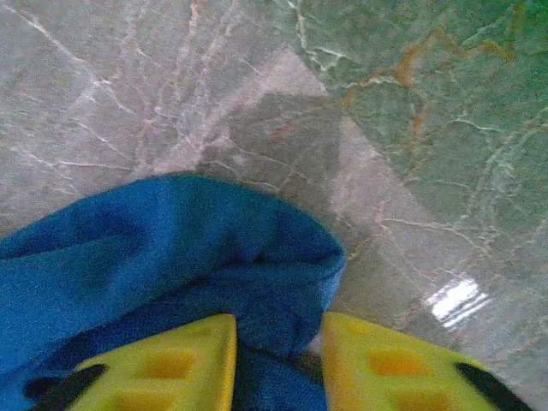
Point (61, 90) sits 8.7 cm from the camera.
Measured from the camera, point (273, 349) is 9.2 cm away.
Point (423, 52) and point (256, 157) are 5.0 cm apart.
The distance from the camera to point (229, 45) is 8.4 cm.
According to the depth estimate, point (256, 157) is 8.9 cm from the camera.
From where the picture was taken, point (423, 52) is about 8.3 cm away.
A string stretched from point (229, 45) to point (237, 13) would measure 0.8 cm.
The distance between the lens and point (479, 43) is 8.3 cm.
